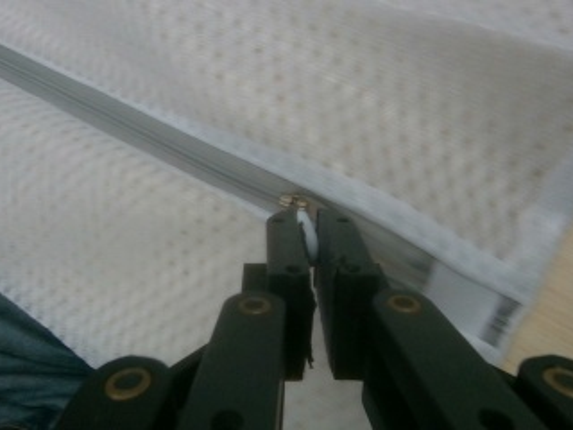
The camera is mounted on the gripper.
Of the point at 398,151 and the point at 128,314, which sits deeper in the scene?
[1] the point at 398,151 [2] the point at 128,314
Answer: 2
Which is at less depth: the point at 138,137 or the point at 547,314?
[1] the point at 138,137 [2] the point at 547,314
Answer: 2
The point at 248,201 — depth?
[1] 6.3 inches [2] 11.8 inches [3] 3.3 inches
Answer: 1
What is the distance between the camera and the point at 478,382?
[1] 1.0 inches [2] 2.1 inches [3] 0.5 inches [4] 4.2 inches
Answer: 2
How far is the point at 138,137 away from the point at 478,382?
[1] 6.5 inches [2] 11.7 inches
Answer: 1
What is the distance between the camera and the point at 525,51?
[1] 2.8 inches [2] 5.1 inches [3] 9.4 inches [4] 1.5 inches
Answer: 2
The point at 398,151 and the point at 525,51: distance?
[1] 0.9 inches [2] 3.1 inches [3] 1.3 inches [4] 2.0 inches
Answer: 4
